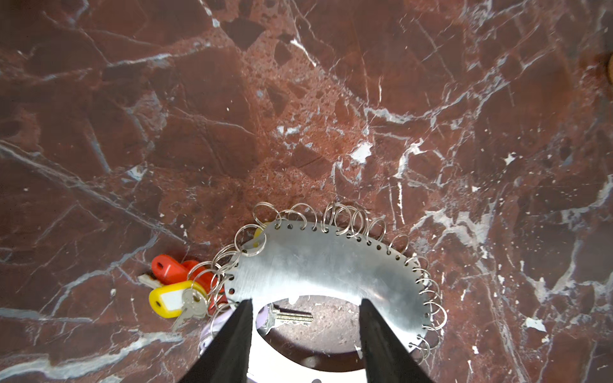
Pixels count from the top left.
Q1. If something is placed just left of the bare silver key @ column 288, row 318 in the picture, is it on the side of the bare silver key @ column 288, row 318 that faces the yellow tag @ column 169, row 298?
A1. Yes

Q2. Which way would a fan aimed from the bare silver key @ column 288, row 318 at the yellow tag @ column 169, row 298 push the air, right or left as seen by the camera?
A2. Left

